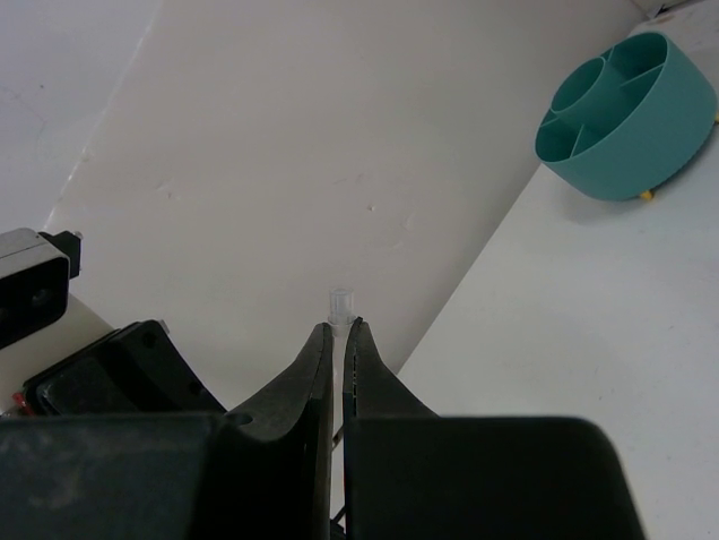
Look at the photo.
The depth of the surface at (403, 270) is 69 centimetres.
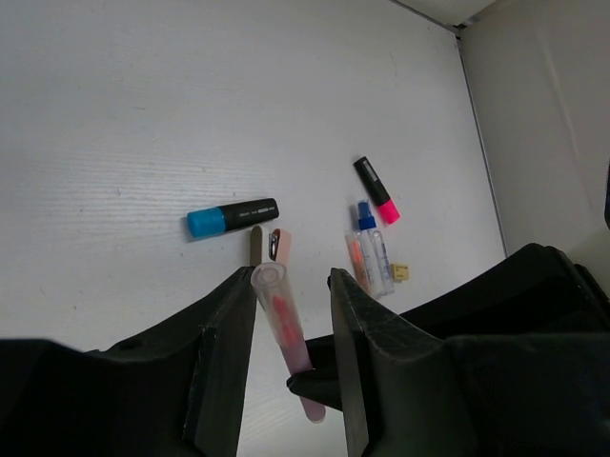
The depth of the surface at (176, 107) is 38 centimetres.
